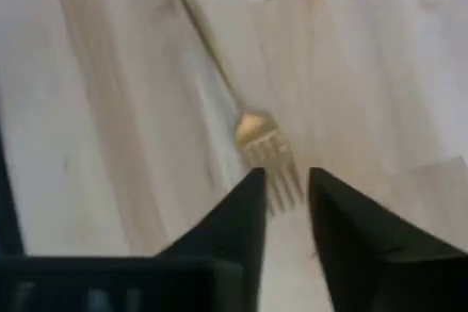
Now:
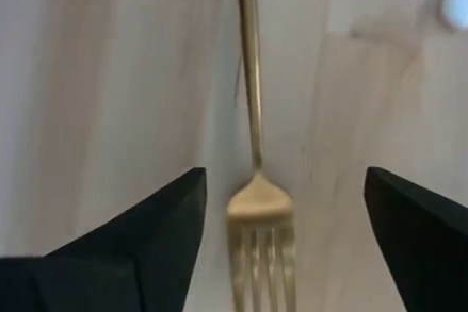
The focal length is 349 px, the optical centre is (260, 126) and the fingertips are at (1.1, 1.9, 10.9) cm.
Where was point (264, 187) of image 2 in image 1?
[253, 119]
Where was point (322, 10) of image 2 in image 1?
out of view
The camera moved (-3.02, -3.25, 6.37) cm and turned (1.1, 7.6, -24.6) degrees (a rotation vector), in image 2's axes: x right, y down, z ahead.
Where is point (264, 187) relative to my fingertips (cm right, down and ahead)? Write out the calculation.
In image 1: (253, 119)
Lens distortion: small
Corrected for the turn = (253, 119) rotated by (-1.1, -7.6, 24.6) degrees = (210, 113)
Parallax in y = 113 − 187 = -74 px
Pixels from centre = 113 − 126 = -13 px
Depth = (focal length × move down − pixels from centre × move ahead) / parallax = (349 × (-3.25) − (-13) × 6.37) / (-74) = (-1134.25 − (-82.81)) / (-74) = -1051.44 / (-74) = 14.2 cm
Right of the camera = (x − centre x) × depth / focal length = (264 − 260) × 14.2 / 349 = 0.2 cm
Down from the camera = (y − centre y) × depth / focal length = (187 − 126) × 14.2 / 349 = 2.5 cm
From the fingertips = (right, down, depth) − fingertips = (0.2, 2.5, 14.2) − (1.1, 1.9, 10.9) = (-0.9, 0.6, 3.3) cm
Is that point where the fingertips would close? no
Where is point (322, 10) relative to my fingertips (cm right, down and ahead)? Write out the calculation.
In image 1: out of view, so can't triangulate
Depth ≈ 14.7 cm
Right of the camera = (x − centre x) × depth / focal length = (322 − 260) × 14.7 / 349 = 2.6 cm
Down from the camera = (y − centre y) × depth / focal length = (10 − 126) × 14.7 / 349 = -4.9 cm
From the fingertips = (right, down, depth) − fingertips = (2.6, -4.9, 14.7) − (1.1, 1.9, 10.9) = (1.5, -6.8, 3.8) cm
Is that point where the fingertips would close? no
